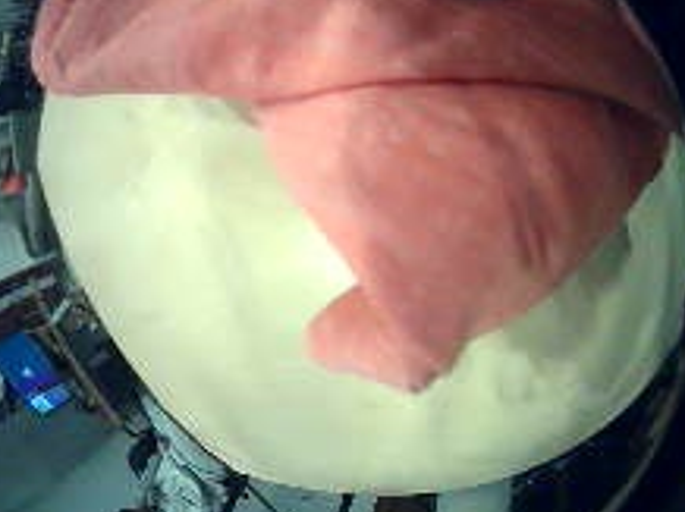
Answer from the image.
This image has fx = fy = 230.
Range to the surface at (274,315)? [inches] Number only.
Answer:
5.4
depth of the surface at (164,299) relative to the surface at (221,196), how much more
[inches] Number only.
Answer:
1.9
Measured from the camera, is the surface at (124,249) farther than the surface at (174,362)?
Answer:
No.
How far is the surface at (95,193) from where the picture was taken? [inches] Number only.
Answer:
5.7
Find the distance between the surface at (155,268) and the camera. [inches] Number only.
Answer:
6.1
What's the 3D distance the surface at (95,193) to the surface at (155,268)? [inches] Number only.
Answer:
4.5
